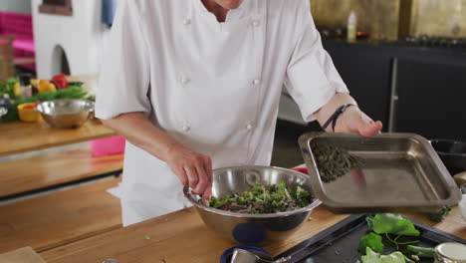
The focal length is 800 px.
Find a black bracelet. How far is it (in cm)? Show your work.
Location: (337, 116)
Edge pixels: (324, 129), (349, 104)
Size in the image = √((349 − 324)² + (129 − 104)²) = 35 px
True size ≈ 8.0 cm
Depth = focal length × true size ÷ size in the image = 800 × 8.0 ÷ 35 = 182.9 cm
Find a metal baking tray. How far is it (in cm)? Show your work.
Location: (382, 174)
Edge pixels: (307, 164), (458, 188)
Size in the image = √((458 − 307)² + (188 − 164)²) = 153 px
True size ≈ 29.5 cm
Depth = focal length × true size ÷ size in the image = 800 × 29.5 ÷ 153 = 154.2 cm
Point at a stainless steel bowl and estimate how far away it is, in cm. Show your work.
Location: (253, 221)
Edge pixels: (186, 197), (320, 203)
Size in the image = √((320 − 186)² + (203 − 197)²) = 134 px
True size ≈ 26.7 cm
Depth = focal length × true size ÷ size in the image = 800 × 26.7 ÷ 134 = 159.4 cm
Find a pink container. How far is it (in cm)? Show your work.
Location: (108, 146)
Edge pixels: (92, 148), (123, 143)
Size in the image = √((123 − 92)² + (148 − 143)²) = 31 px
True size ≈ 13.6 cm
Depth = focal length × true size ÷ size in the image = 800 × 13.6 ÷ 31 = 351.0 cm
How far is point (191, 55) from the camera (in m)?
1.90
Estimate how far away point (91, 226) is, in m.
2.81
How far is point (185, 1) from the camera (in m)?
1.89
